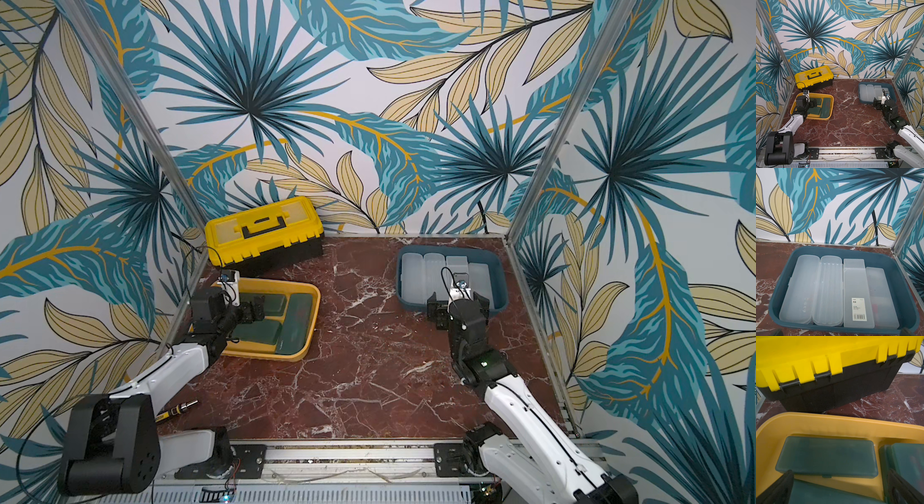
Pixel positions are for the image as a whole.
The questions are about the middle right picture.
**Judging by the image, how wide do you think the barcode sticker located at (858, 308) is (centimeters)?**
3.3

**which one closer to camera, the blue tray located at (904, 294) or the barcode sticker located at (858, 308)?**
barcode sticker

**What's the distance between the blue tray located at (904, 294) and the barcode sticker located at (858, 308) (centimeters)?**
14.7

